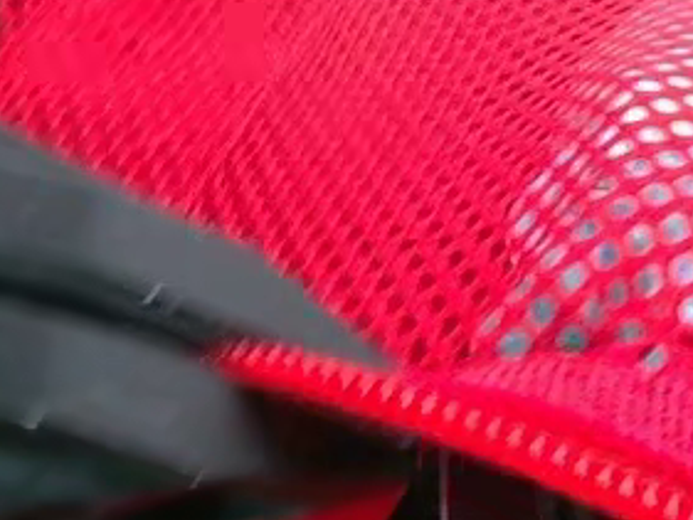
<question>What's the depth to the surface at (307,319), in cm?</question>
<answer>6.9 centimetres</answer>
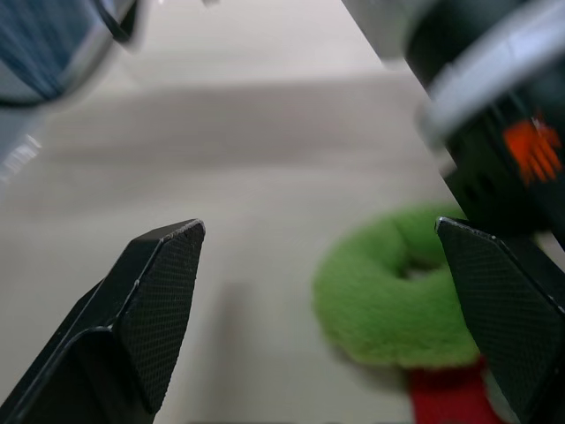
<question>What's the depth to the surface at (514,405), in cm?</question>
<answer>6.5 centimetres</answer>
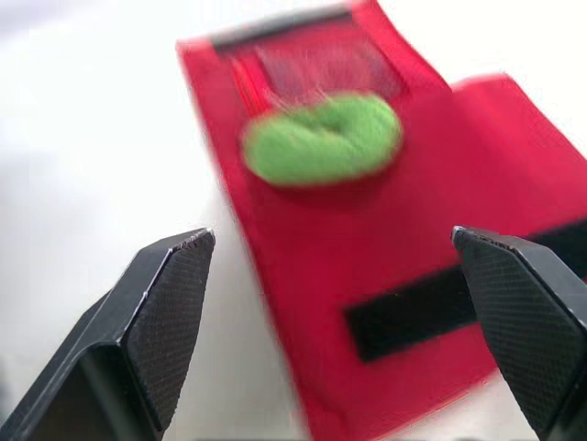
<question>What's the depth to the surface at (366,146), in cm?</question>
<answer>14.9 centimetres</answer>
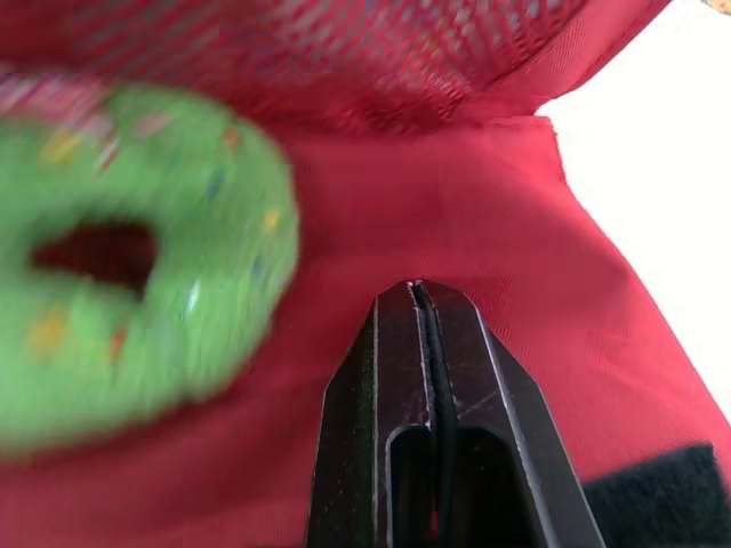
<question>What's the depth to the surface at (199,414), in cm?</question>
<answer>8.3 centimetres</answer>
